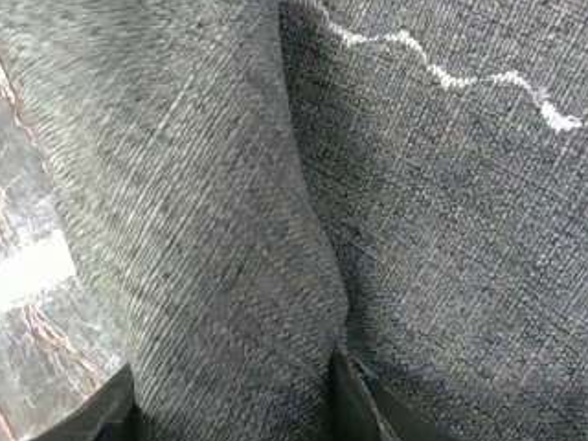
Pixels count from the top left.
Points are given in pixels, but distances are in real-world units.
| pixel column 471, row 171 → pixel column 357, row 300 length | 3.5 cm |
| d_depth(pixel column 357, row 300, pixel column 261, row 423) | 2.7 cm |
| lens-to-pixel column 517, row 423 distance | 13.7 cm |
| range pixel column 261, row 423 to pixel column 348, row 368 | 2.0 cm |
